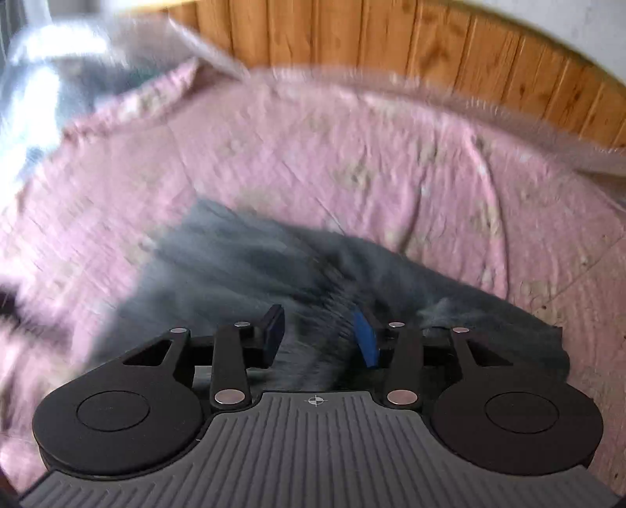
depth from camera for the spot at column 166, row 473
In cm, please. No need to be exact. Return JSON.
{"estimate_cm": 4}
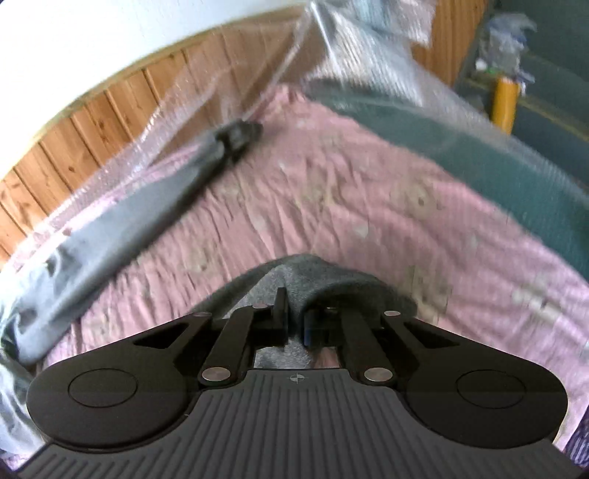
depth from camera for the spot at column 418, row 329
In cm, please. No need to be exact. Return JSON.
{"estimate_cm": 8}
